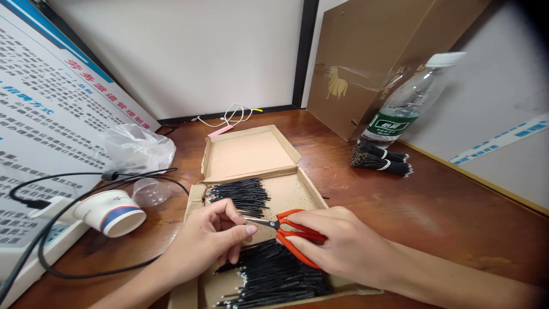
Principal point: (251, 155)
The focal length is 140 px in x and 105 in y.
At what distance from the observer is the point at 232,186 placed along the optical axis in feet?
0.919

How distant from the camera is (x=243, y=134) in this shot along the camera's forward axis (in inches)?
17.48

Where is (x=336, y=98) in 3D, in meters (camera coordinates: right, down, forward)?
(0.246, -0.220, 0.398)

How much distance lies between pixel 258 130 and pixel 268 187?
0.256 metres

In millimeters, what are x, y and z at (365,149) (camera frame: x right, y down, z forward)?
(252, -19, 303)

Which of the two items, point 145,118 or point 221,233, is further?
point 145,118

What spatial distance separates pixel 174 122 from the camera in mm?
642

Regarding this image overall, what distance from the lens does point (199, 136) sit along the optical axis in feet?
1.675

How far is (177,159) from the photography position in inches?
15.86

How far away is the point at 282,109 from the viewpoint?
2.019ft

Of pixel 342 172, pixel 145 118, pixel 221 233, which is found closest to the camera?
pixel 221 233

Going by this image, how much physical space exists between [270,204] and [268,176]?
0.244ft

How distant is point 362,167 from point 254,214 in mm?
268

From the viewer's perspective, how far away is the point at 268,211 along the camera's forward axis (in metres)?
0.241

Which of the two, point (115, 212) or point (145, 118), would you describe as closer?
point (115, 212)

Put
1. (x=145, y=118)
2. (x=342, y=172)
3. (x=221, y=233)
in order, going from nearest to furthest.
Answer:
(x=221, y=233) < (x=342, y=172) < (x=145, y=118)

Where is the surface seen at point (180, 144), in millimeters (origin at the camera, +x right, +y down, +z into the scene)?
(-242, -55, 475)

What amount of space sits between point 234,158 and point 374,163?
29.2 centimetres

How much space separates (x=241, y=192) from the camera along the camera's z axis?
0.866 feet

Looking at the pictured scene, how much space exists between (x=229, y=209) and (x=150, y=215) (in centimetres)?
19.4

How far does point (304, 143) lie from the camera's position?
39.7 centimetres

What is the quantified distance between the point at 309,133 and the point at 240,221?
1.287 ft

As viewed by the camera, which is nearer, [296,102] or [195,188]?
[195,188]
